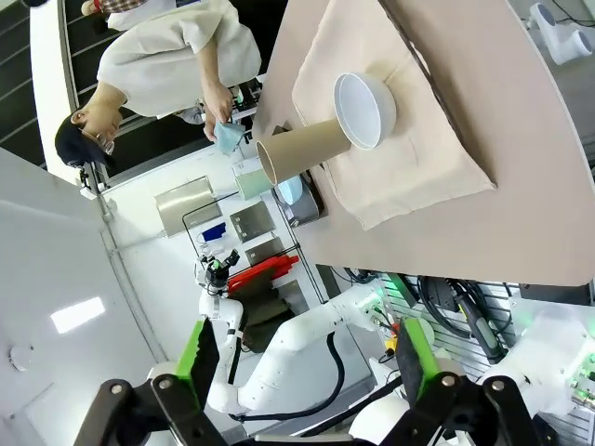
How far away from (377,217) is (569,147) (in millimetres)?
430

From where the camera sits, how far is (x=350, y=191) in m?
0.676

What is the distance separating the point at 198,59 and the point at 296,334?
94.1 cm

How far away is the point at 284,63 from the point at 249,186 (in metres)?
0.427

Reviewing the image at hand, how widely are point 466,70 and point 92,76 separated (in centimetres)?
511.7

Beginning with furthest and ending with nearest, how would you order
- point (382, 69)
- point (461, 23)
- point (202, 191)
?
point (202, 191) > point (382, 69) > point (461, 23)

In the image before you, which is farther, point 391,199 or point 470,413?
point 391,199

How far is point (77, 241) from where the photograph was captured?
3.414m

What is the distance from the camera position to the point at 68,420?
2.076 m

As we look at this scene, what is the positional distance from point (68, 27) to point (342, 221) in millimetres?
5305

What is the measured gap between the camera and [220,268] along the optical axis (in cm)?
128.4

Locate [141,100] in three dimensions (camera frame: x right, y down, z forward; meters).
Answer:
(-0.536, -0.438, 1.009)

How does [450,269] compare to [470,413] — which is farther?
[450,269]

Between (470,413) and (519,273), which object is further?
(519,273)

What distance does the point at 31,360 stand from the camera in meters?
1.996

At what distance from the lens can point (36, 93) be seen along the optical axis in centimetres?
333.9

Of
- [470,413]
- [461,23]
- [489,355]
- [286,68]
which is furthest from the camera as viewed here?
[286,68]

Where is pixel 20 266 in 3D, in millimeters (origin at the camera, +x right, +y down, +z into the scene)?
(-2511, 334, 2293)

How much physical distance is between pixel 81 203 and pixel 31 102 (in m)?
1.684

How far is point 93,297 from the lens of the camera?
10.965 ft

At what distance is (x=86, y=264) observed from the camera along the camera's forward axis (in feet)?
11.296

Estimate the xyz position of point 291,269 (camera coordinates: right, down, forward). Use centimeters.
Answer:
(-10.8, 59.4, 490.5)

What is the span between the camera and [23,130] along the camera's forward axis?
332.1cm
